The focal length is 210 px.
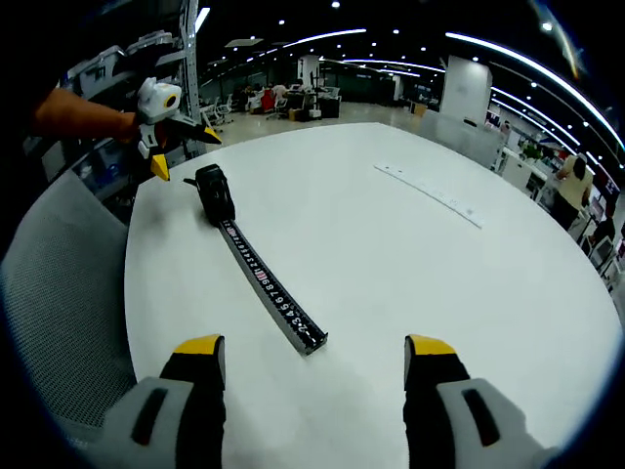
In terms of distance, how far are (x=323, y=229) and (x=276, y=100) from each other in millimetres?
5365

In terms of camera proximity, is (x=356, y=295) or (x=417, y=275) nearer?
(x=356, y=295)

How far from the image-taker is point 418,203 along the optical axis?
14.64 inches

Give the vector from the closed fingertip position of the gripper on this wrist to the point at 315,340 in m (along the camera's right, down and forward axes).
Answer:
(-0.003, 0.026, 0.044)

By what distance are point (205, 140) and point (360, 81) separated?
6467 millimetres

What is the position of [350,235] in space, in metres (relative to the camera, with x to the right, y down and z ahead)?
(0.051, -0.008, 0.296)

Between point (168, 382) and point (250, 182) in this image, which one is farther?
point (250, 182)

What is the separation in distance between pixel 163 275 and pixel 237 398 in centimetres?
19.7

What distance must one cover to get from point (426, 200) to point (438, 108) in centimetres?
605.8

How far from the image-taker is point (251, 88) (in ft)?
14.822

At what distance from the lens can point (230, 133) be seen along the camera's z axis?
3.530 m

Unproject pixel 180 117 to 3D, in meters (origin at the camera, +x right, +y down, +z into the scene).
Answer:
(-0.267, -0.246, 0.290)

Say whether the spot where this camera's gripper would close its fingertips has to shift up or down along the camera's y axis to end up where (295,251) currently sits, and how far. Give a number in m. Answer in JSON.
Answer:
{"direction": "up", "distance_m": 0.049}

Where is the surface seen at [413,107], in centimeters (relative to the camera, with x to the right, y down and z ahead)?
(293.2, -397.2, 467.2)

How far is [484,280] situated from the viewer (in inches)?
9.10

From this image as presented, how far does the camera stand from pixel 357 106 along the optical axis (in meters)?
4.889

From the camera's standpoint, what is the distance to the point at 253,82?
4557mm

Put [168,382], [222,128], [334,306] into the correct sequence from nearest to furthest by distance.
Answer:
[168,382], [334,306], [222,128]

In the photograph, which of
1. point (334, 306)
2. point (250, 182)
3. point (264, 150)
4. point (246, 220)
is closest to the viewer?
point (334, 306)

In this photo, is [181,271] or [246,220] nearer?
[181,271]

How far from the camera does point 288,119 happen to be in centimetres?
419.5

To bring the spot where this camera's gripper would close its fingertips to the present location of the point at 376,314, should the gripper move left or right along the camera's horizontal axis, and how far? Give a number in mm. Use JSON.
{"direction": "right", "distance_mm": 63}

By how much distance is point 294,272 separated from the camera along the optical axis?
9.77 inches

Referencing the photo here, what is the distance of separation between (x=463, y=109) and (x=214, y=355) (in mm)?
6060

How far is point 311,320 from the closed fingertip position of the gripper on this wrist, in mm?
62

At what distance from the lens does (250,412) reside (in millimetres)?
128

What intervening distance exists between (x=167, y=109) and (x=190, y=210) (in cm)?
20.8
